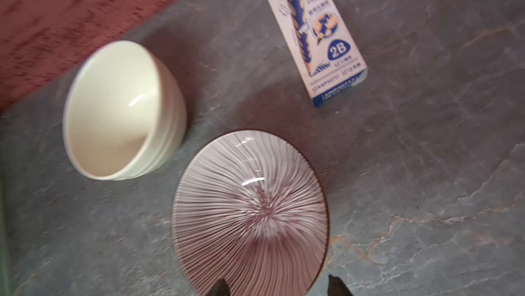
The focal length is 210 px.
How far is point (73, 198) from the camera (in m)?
0.278
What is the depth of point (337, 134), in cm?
18.3
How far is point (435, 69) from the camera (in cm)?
16.4
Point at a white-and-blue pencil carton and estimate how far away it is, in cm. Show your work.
Position in the image: (323, 41)
Edges: (288, 46), (343, 22)
Span in the image = √((343 - 288)² + (46 - 22)²) = 60 px
Real span ≈ 4.8 cm
Depth = focal length × real span / span in the image = 210 × 4.8 / 60 = 16.8 cm
